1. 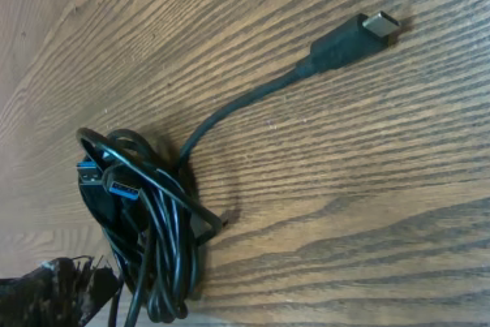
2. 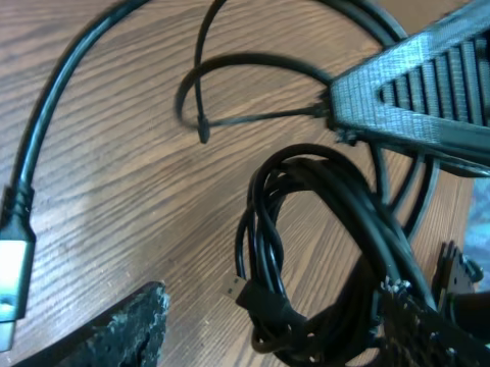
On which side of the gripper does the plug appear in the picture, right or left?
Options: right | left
left
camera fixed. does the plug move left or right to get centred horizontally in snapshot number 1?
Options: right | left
left
